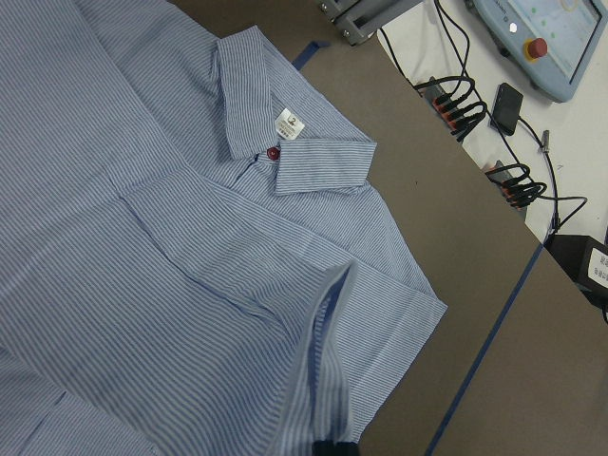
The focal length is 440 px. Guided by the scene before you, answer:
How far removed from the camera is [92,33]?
1.121 feet

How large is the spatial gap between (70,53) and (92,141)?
67 mm

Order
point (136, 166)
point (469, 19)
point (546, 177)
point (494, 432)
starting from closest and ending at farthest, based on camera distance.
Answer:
point (136, 166) < point (494, 432) < point (469, 19) < point (546, 177)

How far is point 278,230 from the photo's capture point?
41.7 cm

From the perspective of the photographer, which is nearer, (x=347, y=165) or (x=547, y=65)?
(x=347, y=165)

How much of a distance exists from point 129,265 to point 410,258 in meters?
0.295

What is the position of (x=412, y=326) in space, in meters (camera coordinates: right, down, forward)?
(0.120, 0.106, 0.491)

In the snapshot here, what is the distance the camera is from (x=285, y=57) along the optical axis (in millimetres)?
420

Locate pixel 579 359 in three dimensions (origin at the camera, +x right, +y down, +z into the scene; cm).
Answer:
(39.8, 18.7, 63.9)

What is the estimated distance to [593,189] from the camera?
81.7cm

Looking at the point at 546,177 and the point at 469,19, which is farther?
the point at 546,177

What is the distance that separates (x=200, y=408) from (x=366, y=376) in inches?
9.06

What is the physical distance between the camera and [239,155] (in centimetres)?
39.1

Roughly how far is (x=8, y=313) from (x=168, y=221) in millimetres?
131

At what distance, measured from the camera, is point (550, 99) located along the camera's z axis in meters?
0.752

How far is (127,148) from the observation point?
354mm

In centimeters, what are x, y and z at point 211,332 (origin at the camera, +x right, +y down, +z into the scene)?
(-7.0, 7.6, 33.0)

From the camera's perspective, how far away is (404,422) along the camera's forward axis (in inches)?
19.40

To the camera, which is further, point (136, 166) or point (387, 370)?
point (387, 370)

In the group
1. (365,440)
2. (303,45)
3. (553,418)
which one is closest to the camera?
(303,45)

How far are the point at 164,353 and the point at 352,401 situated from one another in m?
0.219

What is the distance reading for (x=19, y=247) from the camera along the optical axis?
32.0cm

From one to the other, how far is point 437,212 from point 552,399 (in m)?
0.335
